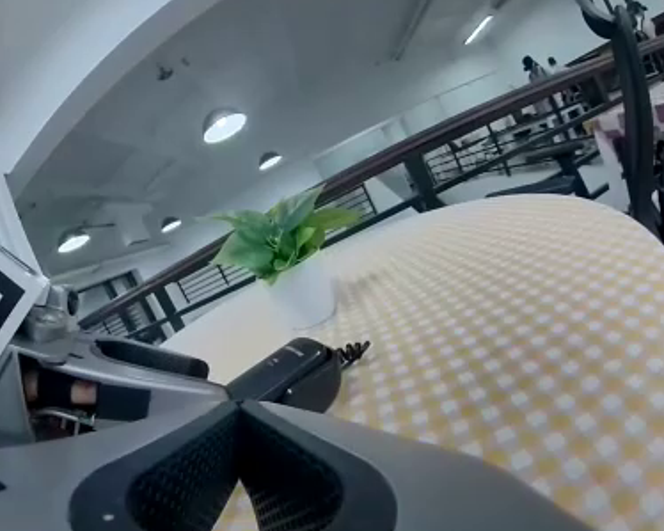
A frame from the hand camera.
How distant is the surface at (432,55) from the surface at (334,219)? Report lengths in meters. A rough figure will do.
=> 6.87 m.
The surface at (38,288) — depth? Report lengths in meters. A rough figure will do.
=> 0.07 m.
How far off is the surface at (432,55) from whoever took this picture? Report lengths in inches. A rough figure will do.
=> 202 in.
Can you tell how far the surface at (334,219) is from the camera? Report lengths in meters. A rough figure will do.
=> 0.38 m.
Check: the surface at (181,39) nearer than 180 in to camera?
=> Yes.
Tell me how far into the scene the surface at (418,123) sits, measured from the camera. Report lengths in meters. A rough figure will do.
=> 6.18 m.
